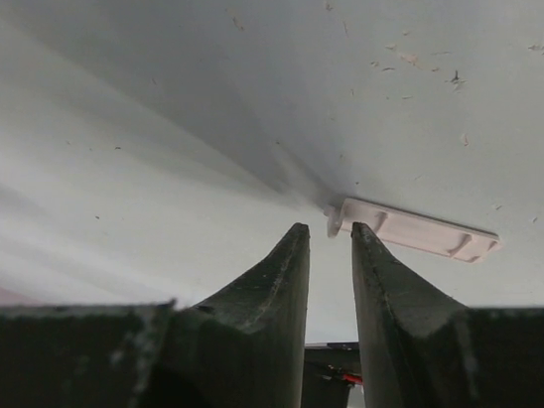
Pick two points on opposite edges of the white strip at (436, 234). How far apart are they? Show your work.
Actual size: about 6.0 cm
Endpoints: (329, 214), (496, 246)
Size in pixels = sqrt((496 - 329)^2 + (246 - 214)^2) = 170 px
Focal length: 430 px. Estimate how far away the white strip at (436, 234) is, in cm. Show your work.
Distance from the camera = focal length * actual size / size in pixels = 430 * 6.0 / 170 = 15.2 cm
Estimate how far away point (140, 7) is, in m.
0.094
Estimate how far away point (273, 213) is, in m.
0.166
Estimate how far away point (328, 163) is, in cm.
13.0
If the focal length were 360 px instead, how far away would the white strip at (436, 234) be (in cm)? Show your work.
Distance from the camera = focal length * actual size / size in pixels = 360 * 6.0 / 170 = 12.7 cm
